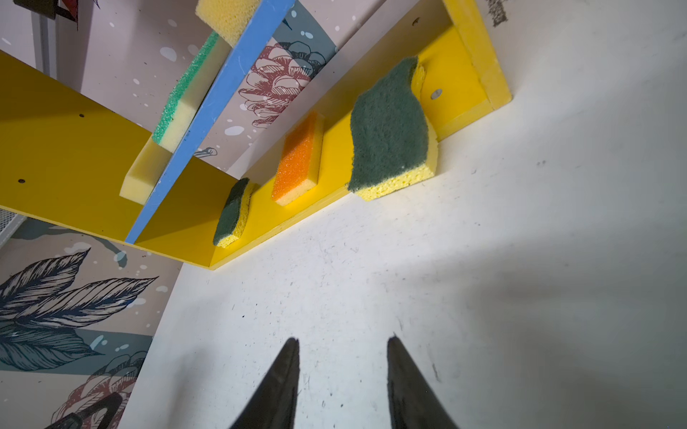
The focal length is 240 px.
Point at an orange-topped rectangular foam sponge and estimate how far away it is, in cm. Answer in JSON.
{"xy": [299, 166], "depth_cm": 29.0}
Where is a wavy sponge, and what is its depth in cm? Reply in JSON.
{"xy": [394, 136], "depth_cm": 18.4}
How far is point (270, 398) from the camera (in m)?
0.065
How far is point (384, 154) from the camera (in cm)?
18.5
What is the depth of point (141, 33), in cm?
50.0
